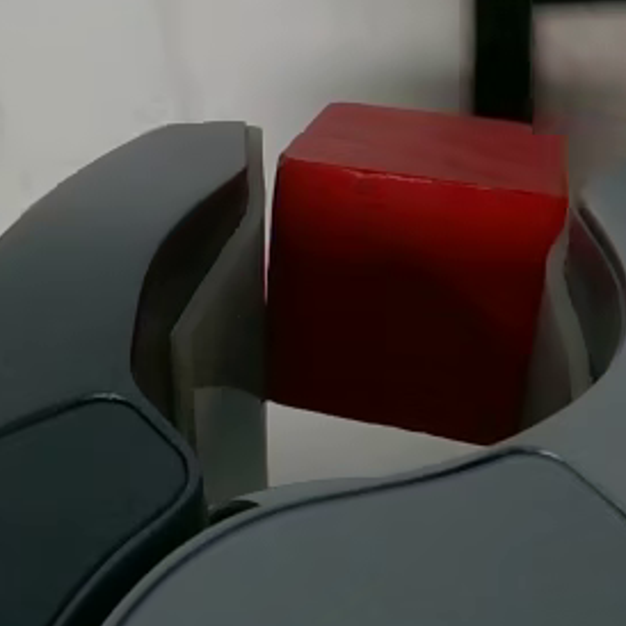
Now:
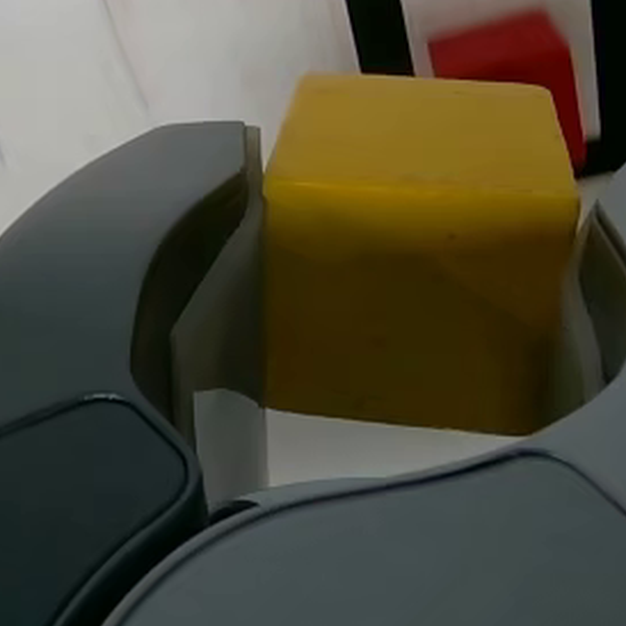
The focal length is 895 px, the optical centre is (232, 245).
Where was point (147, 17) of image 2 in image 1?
out of view
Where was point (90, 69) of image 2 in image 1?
[125, 48]
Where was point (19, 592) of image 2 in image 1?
on the gripper
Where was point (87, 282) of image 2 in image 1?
on the gripper
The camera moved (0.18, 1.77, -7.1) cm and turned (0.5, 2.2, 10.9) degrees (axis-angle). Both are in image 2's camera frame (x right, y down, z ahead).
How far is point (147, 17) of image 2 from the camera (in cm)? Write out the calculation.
In image 1: out of view, so can't triangulate
Estimated depth: about 30.6 cm
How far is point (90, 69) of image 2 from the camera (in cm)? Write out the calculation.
In image 1: (125, 48)
Lens distortion: small
Without the rotation = (125, 48) rotated by (-0.5, -2.2, -10.9) degrees = (56, 82)
Parallax in x = 56 - 90 = -34 px
Pixels from centre = 56 - 232 = -176 px
Depth = (focal length * move right - pixels from centre * move ahead) / parallax = (895 * 0.18 - (-176) * (-7.1)) / (-34) = (161.1 - 1249.6) / (-34) = -1088.5 / (-34) = 32.0 cm
